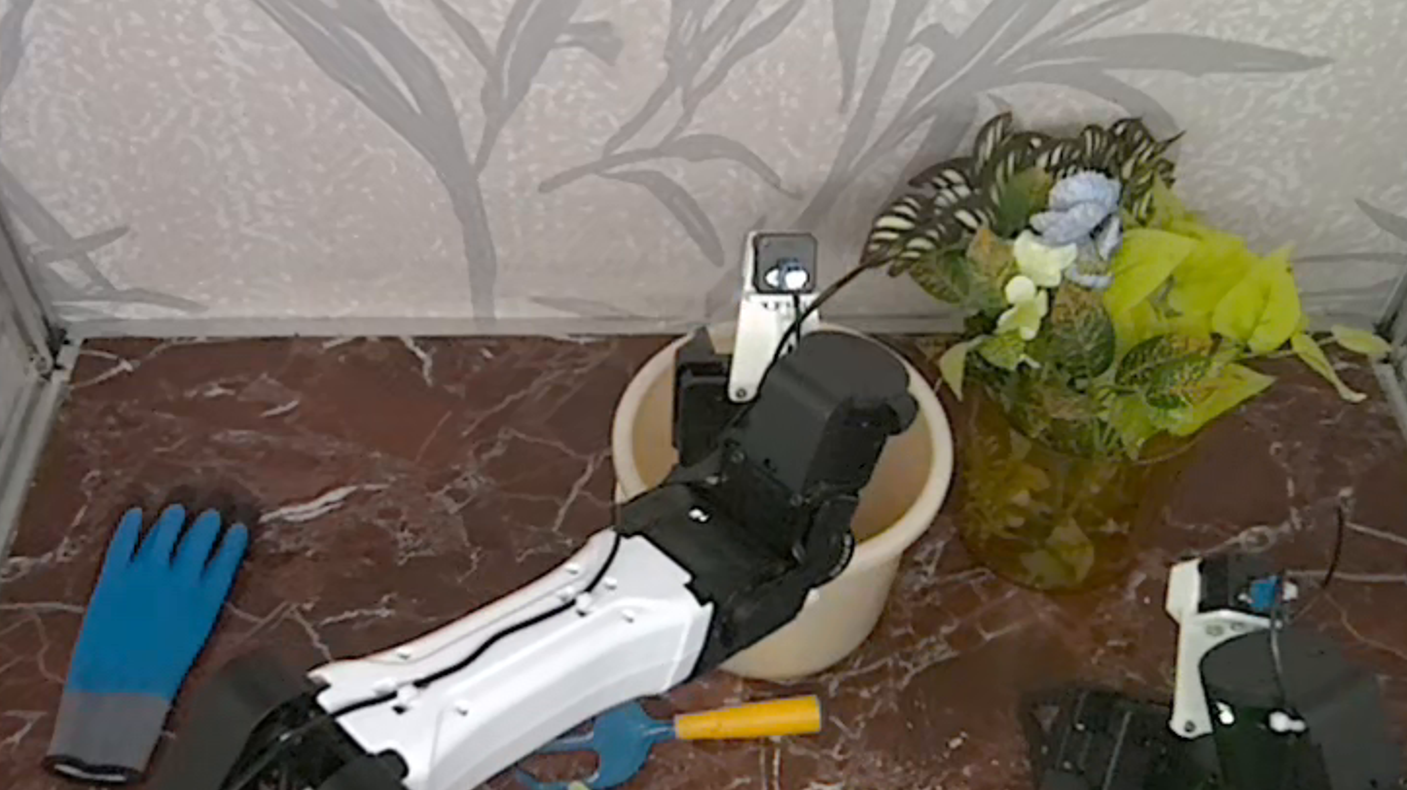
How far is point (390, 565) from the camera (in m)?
1.083
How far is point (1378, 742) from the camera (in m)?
0.576
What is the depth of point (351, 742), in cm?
51.3
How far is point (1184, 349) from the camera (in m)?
0.918
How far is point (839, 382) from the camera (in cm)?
65.8
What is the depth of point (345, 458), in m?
1.151
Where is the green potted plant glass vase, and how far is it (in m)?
(1102, 323), 0.938 m
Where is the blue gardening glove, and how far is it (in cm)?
(152, 602), 104.5 cm
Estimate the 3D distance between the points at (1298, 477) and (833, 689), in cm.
43.0
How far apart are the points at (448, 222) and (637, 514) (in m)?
0.603
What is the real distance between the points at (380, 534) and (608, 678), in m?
0.538
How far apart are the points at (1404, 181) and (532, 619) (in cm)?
93.0
